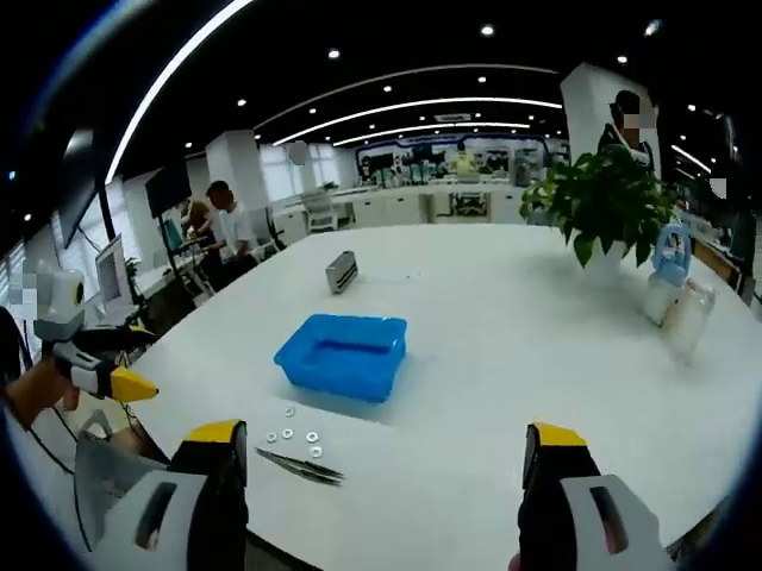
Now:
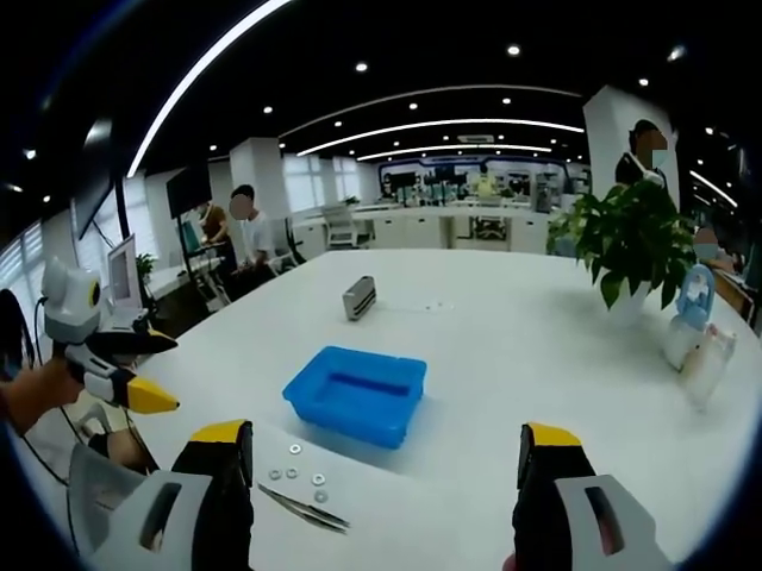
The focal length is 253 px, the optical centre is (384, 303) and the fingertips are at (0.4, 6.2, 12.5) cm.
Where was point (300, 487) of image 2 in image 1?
[295, 446]
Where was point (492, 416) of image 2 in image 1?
[474, 371]
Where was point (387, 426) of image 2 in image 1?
[374, 383]
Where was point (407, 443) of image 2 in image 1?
[393, 396]
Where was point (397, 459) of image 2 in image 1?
[384, 412]
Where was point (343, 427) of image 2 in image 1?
[332, 387]
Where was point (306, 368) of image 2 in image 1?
[294, 335]
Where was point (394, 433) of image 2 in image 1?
[381, 389]
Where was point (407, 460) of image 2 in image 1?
[395, 412]
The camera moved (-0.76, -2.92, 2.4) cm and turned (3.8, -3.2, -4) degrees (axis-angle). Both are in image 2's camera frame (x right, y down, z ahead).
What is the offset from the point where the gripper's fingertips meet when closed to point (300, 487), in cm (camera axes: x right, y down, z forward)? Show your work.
Match in image 1: (295, 446)
Lens distortion: too large to triangulate
Depth by eye ~ 21.9 cm
Right of the camera ~ -9.6 cm
Down from the camera ~ 21.0 cm
From the fingertips = (right, down, depth) - fingertips = (-9.6, 21.0, 21.9) - (0.4, 6.2, 12.5) = (-10.0, 14.8, 9.4) cm
Between the fingers? no
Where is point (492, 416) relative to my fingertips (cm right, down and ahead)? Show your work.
Match in image 1: (474, 371)
Lens distortion: too large to triangulate
Depth by eye ~ 28.7 cm
Right of the camera ~ 14.2 cm
Down from the camera ~ 15.0 cm
From the fingertips = (right, down, depth) - fingertips = (14.2, 15.0, 28.7) - (0.4, 6.2, 12.5) = (13.8, 8.8, 16.2) cm
Between the fingers? no
